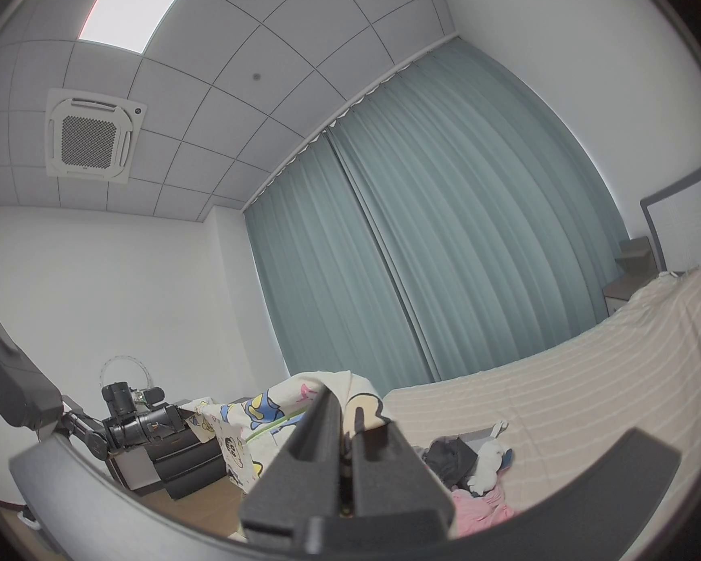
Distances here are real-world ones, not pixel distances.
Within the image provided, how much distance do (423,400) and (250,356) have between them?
1.761 metres

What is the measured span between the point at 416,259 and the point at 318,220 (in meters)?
1.024

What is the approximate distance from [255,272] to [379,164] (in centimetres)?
192.6

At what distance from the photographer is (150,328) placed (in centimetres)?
154.9

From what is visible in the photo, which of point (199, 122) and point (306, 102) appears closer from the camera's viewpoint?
point (199, 122)

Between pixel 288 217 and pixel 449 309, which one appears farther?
pixel 288 217

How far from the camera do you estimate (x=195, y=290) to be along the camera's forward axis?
2.122 metres

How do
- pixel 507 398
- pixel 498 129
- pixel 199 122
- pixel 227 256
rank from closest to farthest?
1. pixel 507 398
2. pixel 498 129
3. pixel 199 122
4. pixel 227 256

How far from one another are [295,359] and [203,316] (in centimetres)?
119.0

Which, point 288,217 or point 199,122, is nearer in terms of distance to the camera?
point 199,122

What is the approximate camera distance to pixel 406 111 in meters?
1.463

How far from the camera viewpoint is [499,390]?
806 millimetres

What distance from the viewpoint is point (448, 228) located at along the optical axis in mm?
1384

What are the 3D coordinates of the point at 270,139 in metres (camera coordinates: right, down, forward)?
(-0.820, -1.465, 1.813)

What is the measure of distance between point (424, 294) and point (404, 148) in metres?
1.177

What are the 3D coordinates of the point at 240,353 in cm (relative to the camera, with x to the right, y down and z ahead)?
(-117.7, 80.4, 201.9)

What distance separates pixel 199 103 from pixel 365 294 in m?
2.159

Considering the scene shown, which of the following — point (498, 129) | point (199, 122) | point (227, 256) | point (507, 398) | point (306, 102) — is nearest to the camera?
point (507, 398)

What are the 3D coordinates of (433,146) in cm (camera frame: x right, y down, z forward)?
(65.8, -102.6, 138.1)

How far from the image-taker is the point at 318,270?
199.8 centimetres

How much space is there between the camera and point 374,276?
1.694 m

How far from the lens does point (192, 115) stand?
3.841 ft

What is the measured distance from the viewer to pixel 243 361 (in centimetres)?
199.9
